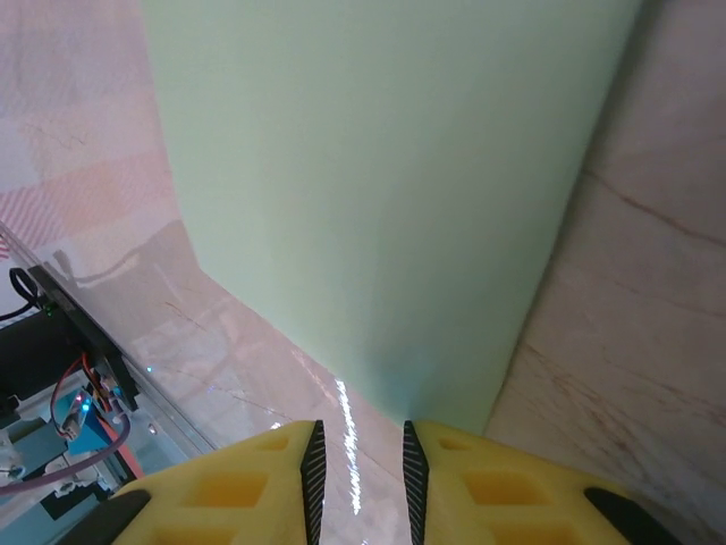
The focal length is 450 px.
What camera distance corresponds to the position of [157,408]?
1.064 feet

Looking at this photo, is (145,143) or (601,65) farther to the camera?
(145,143)

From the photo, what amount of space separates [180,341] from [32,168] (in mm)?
147

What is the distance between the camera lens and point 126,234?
0.578 feet

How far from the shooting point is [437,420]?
87mm

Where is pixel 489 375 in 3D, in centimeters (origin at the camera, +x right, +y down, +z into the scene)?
(2.1, 1.6, 7.1)

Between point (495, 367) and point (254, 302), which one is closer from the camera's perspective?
point (495, 367)

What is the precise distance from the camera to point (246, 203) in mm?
99

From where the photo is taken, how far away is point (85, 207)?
20.2 cm

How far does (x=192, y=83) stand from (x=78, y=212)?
16.1 centimetres

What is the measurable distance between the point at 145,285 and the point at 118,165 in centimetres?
6.2

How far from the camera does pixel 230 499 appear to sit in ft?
0.23

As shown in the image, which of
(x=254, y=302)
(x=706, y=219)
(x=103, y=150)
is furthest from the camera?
(x=103, y=150)

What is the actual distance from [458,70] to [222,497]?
7.0 cm

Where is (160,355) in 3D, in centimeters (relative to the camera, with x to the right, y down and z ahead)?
(-10.4, 4.3, 23.5)

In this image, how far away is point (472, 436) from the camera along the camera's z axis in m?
0.08

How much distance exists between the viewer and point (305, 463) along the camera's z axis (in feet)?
0.23

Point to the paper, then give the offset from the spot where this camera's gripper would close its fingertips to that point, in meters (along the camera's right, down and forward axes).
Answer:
(386, 193), offset (0.003, -0.047, -0.024)
